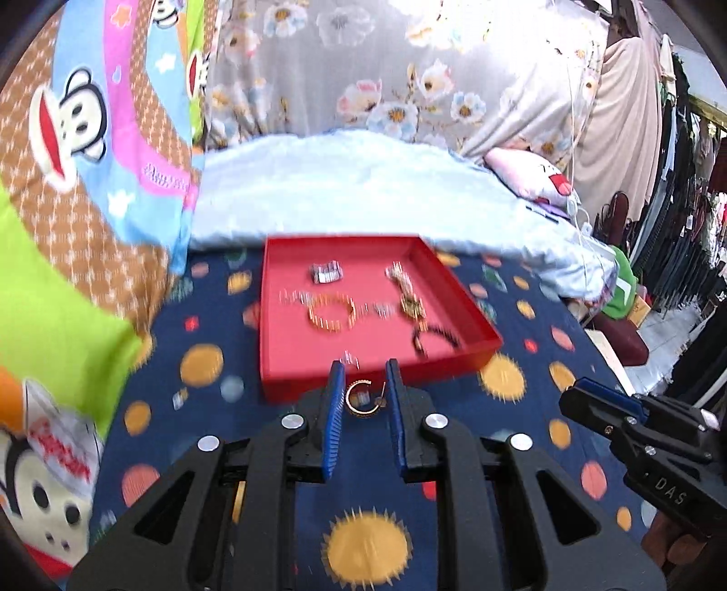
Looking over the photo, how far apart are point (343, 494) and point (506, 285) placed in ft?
1.39

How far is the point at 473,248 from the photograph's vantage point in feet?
1.66

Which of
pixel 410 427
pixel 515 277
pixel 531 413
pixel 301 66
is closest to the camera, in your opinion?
pixel 410 427

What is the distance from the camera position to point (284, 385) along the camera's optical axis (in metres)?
0.22

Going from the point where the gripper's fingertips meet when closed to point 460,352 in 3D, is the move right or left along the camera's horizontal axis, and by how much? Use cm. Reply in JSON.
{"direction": "right", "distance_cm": 9.2}

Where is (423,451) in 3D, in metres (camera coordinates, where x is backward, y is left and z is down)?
(-0.068, -0.017, 0.043)

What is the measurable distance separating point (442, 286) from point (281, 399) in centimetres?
25.9

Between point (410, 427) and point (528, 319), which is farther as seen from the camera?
point (528, 319)

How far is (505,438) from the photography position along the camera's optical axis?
9.02 inches

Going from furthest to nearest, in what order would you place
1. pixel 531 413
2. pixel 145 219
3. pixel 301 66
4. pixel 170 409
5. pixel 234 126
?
pixel 234 126, pixel 301 66, pixel 145 219, pixel 531 413, pixel 170 409

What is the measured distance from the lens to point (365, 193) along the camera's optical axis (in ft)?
1.97

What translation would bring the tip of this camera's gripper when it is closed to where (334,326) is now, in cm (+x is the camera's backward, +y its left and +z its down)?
(-19.4, 3.4, 0.1)

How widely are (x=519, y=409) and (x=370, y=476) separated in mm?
179

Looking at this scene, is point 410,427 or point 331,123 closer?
point 410,427

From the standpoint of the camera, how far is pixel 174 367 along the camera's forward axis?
243mm

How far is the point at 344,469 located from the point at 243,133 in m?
1.22

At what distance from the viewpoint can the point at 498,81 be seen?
0.85 m

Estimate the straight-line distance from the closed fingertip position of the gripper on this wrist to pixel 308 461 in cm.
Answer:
6.7

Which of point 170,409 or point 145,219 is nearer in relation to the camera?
point 170,409

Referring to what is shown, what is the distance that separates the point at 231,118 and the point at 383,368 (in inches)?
45.98

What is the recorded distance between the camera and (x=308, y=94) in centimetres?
88.5

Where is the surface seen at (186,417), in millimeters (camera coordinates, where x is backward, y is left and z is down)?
(-205, 165, 114)

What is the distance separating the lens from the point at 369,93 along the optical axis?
2.999ft

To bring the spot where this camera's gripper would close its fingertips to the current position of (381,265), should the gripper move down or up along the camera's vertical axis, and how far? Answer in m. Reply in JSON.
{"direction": "up", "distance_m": 0.082}

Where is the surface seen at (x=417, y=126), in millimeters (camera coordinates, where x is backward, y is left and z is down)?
(-1044, -233, -734)

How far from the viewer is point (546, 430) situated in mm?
234

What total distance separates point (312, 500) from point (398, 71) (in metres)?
1.25
